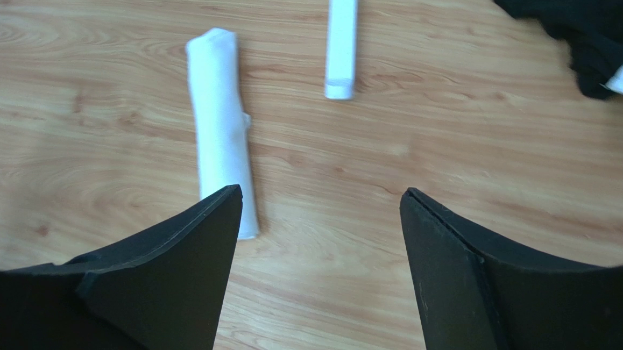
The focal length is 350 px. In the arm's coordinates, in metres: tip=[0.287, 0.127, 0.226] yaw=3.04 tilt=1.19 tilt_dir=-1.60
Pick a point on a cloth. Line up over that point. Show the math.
Cloth: pixel (598, 2)
Where the gripper would land: (360, 234)
Error right in the image ≈ 0.230 m
Error up in the image ≈ 0.200 m
Image right, in the arm's axes = (cos(yaw), sin(yaw)) = (cos(3.04), sin(3.04)) = (-0.995, 0.101)
Image up, in the arm's axes = (-sin(yaw), cos(yaw)) = (-0.101, -0.995)
Move = error right * image right + error up * image up = 0.230 * (-0.995, 0.101) + 0.200 * (-0.101, -0.995) = (-0.249, -0.176) m
Target = tip + move = (0.287, 0.127) + (-0.249, -0.176) = (0.038, -0.049) m
Distance to move = sqrt((-0.249)^2 + (-0.176)^2) = 0.305 m
Lined up already (within 0.02 m)? 0.305 >= 0.02, so no
